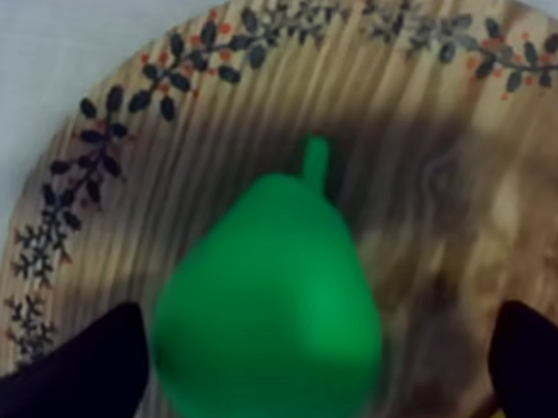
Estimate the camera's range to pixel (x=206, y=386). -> Around 13.6 cm.
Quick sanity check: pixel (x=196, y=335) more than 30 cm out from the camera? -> No.
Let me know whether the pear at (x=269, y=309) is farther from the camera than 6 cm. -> Yes.
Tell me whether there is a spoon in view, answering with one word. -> No
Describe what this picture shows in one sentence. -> A green toy pear sits on a round wood-patterned surface with a border of dark leaves and red berries, between two dark gripper fingers.
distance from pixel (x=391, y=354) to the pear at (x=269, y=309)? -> Around 8.3 cm.
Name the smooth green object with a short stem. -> A toy pear
